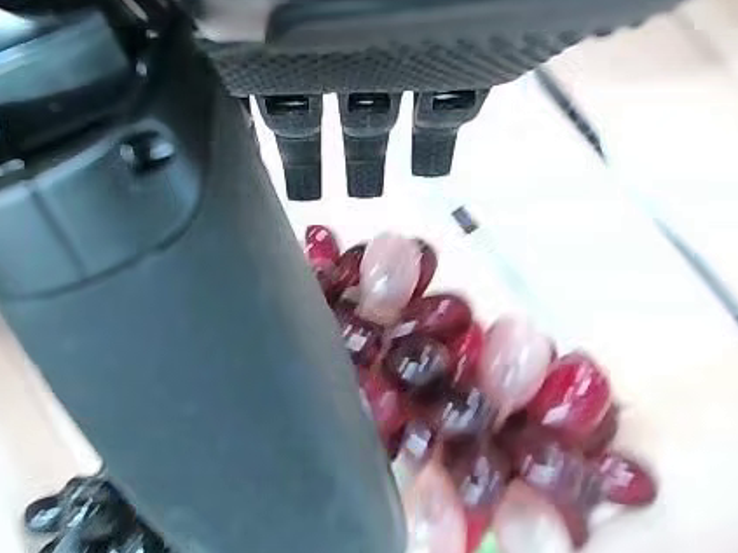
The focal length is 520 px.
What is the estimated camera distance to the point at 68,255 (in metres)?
0.046

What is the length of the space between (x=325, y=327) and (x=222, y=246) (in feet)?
0.070

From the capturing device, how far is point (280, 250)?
61 mm

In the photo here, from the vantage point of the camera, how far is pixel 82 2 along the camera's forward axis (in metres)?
0.044

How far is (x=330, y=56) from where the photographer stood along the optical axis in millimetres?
73

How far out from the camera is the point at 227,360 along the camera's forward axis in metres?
0.057

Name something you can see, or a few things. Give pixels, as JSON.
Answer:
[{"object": "red grapes", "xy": [478, 402]}]

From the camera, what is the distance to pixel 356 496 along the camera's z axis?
77mm

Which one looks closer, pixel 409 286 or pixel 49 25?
pixel 49 25

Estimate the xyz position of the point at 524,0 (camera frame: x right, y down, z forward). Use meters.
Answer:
(0.015, -0.027, 0.052)

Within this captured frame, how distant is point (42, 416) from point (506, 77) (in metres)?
0.306

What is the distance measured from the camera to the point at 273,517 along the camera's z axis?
0.070 m

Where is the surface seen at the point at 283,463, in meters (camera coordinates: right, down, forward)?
(-0.011, 0.023, 0.067)

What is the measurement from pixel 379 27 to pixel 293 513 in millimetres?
62

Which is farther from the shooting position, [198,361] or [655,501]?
[655,501]

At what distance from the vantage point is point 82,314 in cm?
5.0

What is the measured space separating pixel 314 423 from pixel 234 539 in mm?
20

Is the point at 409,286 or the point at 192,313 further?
the point at 409,286
